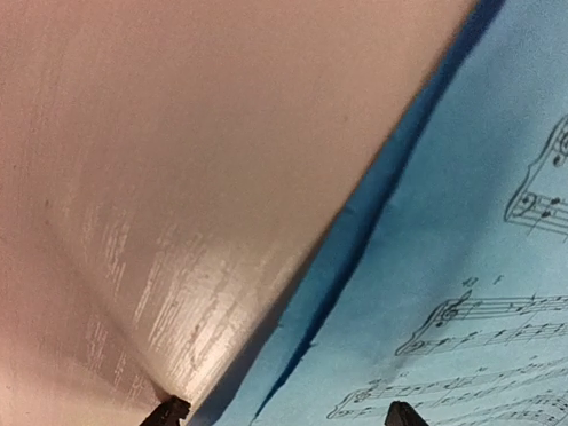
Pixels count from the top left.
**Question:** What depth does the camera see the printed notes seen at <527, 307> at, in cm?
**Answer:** 8.8 centimetres

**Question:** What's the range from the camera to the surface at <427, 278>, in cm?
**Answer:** 7.1 centimetres

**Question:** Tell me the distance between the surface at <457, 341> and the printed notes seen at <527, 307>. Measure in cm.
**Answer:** 2.2 centimetres

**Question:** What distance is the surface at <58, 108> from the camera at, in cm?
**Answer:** 3.9 centimetres

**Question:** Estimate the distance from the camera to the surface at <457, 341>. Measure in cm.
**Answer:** 9.2 centimetres

